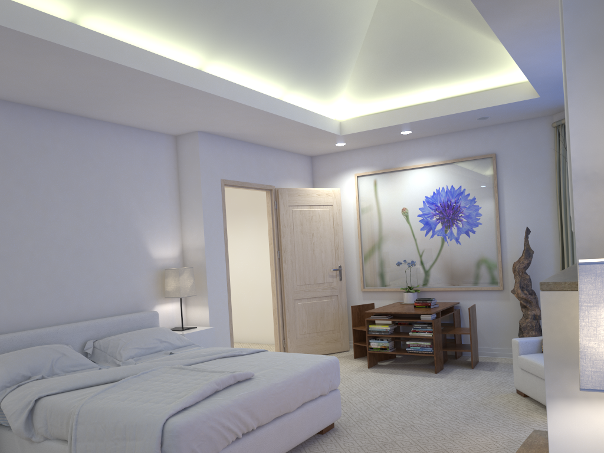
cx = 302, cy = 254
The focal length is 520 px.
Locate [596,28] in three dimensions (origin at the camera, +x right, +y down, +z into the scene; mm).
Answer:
(882, -677, 1564)

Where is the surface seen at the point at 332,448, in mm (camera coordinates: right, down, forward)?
(195, 1243, 3345)

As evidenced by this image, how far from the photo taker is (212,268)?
16.9 ft

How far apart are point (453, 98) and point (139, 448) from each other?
413 cm

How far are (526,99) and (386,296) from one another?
2.72 m

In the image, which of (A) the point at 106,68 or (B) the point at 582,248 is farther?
(A) the point at 106,68

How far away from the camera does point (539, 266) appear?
5407 mm

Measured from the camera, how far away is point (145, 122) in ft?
15.3

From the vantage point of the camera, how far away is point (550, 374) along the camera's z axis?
1.61 metres

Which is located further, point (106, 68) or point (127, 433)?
point (106, 68)

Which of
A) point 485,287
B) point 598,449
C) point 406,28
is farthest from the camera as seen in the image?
point 485,287

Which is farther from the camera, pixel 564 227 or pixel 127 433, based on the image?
pixel 564 227

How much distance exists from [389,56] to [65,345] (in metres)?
3.73

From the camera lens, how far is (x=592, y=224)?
1589 millimetres

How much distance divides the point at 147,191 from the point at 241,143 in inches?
49.1

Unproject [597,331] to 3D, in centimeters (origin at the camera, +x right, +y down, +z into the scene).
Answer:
(72, 19, 128)

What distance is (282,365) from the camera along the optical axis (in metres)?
3.50

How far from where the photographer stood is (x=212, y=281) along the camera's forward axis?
16.9ft

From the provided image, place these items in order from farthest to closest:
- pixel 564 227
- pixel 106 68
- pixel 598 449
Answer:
pixel 564 227, pixel 106 68, pixel 598 449

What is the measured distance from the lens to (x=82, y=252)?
14.1ft

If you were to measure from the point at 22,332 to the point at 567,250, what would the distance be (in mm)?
4829

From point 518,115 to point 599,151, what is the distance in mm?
4028

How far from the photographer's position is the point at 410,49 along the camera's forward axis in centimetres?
477
